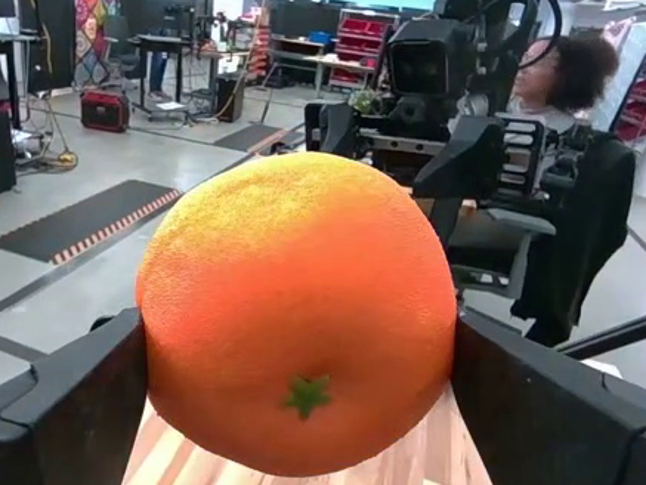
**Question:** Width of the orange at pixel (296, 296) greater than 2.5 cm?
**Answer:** yes

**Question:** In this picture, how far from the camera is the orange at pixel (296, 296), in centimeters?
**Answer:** Maybe 9.0 cm.

